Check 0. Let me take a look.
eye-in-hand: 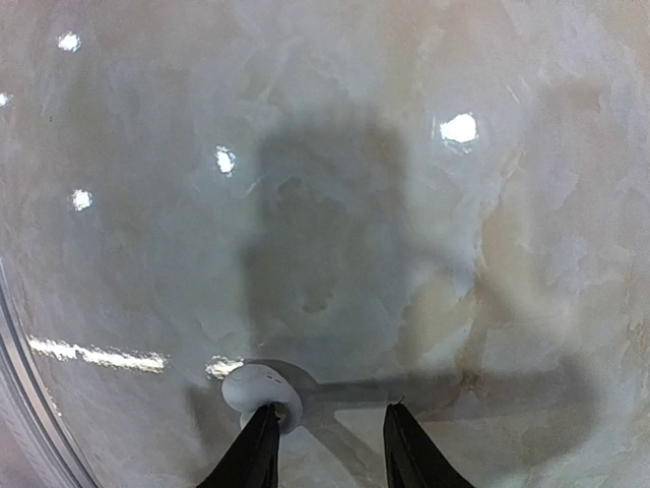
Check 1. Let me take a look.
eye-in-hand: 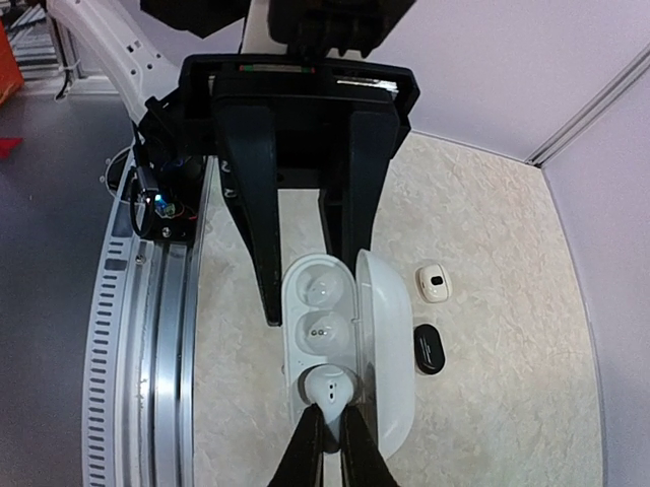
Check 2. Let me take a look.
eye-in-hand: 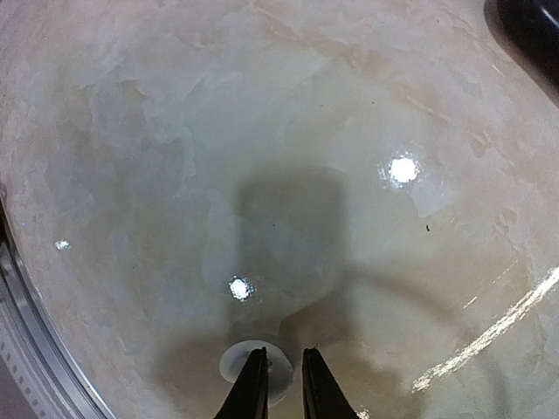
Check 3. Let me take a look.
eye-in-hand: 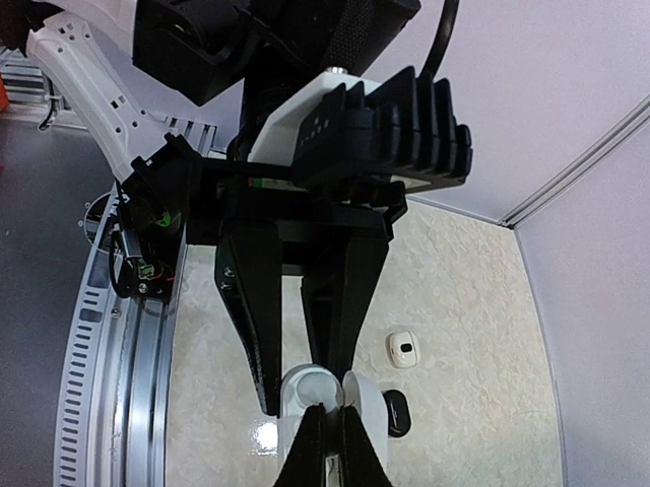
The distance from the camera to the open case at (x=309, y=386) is 4.8in.
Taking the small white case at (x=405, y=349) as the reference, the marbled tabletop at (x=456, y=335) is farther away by 3.0in.
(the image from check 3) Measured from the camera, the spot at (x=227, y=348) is 15.4in away.
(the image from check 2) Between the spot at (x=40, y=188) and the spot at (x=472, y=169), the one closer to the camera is the spot at (x=472, y=169).
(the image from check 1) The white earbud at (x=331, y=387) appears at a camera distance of 3.6in.
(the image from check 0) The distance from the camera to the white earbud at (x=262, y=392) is 4.0in.
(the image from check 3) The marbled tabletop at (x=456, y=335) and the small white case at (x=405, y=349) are 5.1in apart.
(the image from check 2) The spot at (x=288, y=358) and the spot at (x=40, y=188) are 6.3in apart.
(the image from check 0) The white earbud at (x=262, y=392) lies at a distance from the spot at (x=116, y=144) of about 3.6in.
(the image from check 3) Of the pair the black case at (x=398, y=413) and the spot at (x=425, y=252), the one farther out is the spot at (x=425, y=252).
